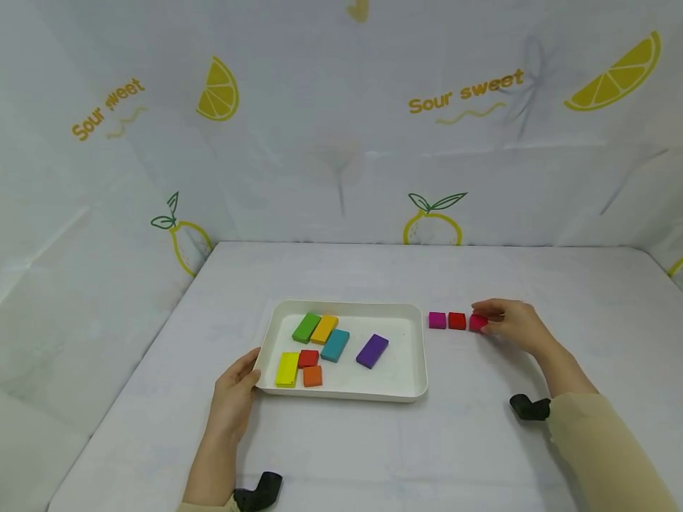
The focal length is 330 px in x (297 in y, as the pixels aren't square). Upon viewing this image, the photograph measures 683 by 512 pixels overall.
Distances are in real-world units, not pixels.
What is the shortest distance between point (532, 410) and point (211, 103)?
71.5 centimetres

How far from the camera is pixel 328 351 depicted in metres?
0.567

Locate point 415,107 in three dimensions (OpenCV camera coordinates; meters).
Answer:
(0.118, -0.262, 0.524)

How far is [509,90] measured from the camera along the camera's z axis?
0.492 m

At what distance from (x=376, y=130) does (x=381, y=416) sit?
51.2cm

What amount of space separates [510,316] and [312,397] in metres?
0.337

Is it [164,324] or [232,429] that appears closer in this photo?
[232,429]

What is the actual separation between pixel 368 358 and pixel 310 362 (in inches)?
3.82

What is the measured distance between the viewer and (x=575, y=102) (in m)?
0.507

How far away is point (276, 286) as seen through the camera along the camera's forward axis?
71.1 cm

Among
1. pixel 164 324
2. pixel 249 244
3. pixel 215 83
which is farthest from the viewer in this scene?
pixel 249 244

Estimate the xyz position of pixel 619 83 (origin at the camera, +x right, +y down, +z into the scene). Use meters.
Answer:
(0.412, -0.283, 0.480)

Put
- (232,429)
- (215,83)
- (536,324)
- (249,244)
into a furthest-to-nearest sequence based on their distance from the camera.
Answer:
(249,244), (215,83), (536,324), (232,429)

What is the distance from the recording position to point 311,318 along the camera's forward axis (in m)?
0.623

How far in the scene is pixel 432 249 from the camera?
2.479 ft

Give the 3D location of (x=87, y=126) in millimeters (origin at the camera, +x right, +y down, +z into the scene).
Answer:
(-395, -224, 531)

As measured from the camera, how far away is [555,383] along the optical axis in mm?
432

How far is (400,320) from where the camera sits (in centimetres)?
61.3

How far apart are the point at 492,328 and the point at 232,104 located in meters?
0.599

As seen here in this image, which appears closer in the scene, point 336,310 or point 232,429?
point 232,429

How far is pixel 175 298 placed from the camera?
690 mm

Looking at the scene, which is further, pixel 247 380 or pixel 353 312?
pixel 353 312

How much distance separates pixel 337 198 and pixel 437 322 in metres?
0.337
